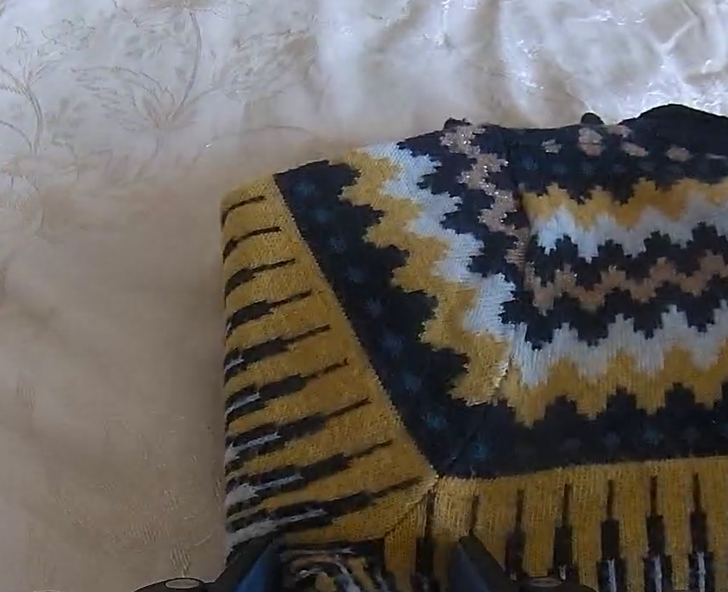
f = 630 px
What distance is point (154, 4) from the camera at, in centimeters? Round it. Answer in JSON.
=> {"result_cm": 30}
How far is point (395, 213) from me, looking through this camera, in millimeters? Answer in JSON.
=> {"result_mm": 188}
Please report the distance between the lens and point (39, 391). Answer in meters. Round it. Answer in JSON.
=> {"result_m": 0.17}
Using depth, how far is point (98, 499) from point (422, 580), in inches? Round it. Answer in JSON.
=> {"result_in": 4}
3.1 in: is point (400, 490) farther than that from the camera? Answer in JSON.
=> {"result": true}
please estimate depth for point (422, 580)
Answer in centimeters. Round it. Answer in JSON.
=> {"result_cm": 14}
